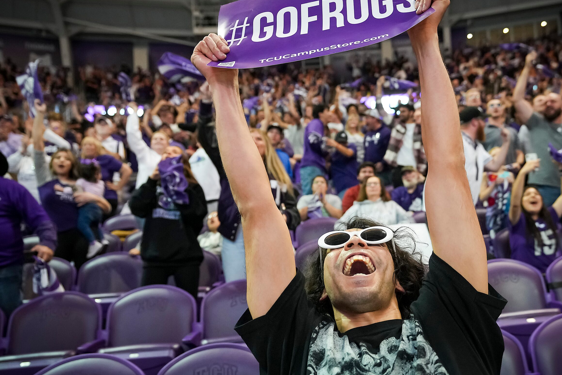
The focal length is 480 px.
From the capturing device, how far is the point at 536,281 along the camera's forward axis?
2.88m

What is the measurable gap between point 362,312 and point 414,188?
10.8ft

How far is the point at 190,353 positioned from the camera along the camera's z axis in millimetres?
2134

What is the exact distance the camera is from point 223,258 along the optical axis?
10.4ft

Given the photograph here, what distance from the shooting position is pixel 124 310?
2.81 m

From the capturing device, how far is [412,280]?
154cm

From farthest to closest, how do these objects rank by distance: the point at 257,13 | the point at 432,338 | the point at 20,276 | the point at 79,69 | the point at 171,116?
the point at 79,69
the point at 171,116
the point at 20,276
the point at 257,13
the point at 432,338

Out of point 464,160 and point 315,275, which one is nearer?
point 464,160

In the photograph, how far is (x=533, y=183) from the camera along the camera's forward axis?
402 cm

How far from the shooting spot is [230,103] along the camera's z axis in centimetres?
137

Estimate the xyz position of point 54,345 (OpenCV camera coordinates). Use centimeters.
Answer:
(-127, 89, 273)

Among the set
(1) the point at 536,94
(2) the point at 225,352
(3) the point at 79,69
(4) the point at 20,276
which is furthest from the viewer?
(3) the point at 79,69

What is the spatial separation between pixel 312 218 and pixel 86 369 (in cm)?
265

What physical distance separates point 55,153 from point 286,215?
2.07 metres

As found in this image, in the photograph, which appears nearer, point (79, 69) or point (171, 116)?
point (171, 116)

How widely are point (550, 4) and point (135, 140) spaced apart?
50.2 ft

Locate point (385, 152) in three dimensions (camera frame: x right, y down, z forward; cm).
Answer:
(110, -36, 508)

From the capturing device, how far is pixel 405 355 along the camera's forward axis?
1.19 meters

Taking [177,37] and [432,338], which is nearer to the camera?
[432,338]

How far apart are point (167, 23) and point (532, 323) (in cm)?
1591

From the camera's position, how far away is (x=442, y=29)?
1635cm

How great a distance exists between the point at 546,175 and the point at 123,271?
3.46m

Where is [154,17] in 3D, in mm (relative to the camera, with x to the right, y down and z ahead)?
(-4244, -5707, 16118)
